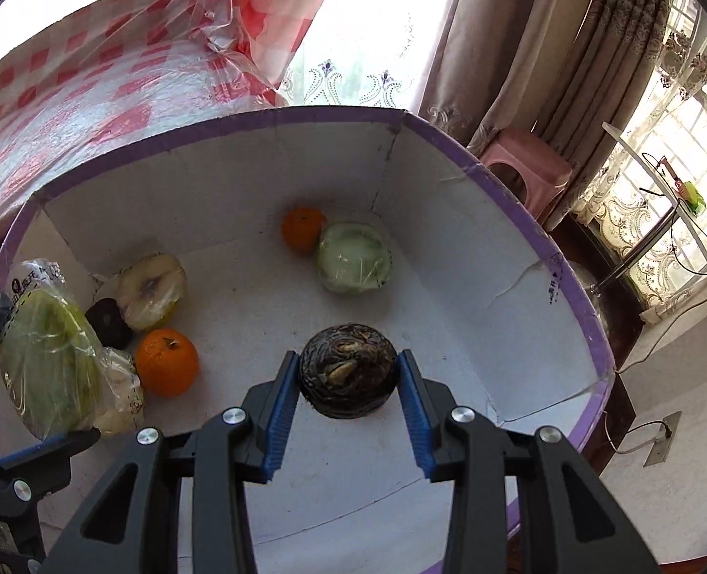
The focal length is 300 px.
Looking at this photo, what's the depth of the dark fruit located at (349, 370)?
(A) 0.421 meters (B) 0.104 meters (C) 0.052 meters (D) 0.209 meters
=> B
How far back from the lens is the pale green fruit located at (354, 258)?
(A) 0.141 meters (B) 0.342 meters (C) 0.220 meters
=> C
Compare the depth of the point at (542, 334) and the point at (270, 161); which is closer to the camera?
(A) the point at (270, 161) (B) the point at (542, 334)
=> B
Order the orange located at (167, 362) and the point at (187, 276) by distance to the camera: which is closest?
(A) the point at (187, 276) (B) the orange located at (167, 362)
=> B
Given the point at (603, 243) and the box located at (507, 190), return the one farther from the camera.
(A) the box located at (507, 190) (B) the point at (603, 243)
=> B
Say how far the orange located at (167, 362) is from the dark fruit located at (349, 370).
(A) 0.121 meters (B) 0.025 meters (C) 0.043 meters (D) 0.072 meters
=> A
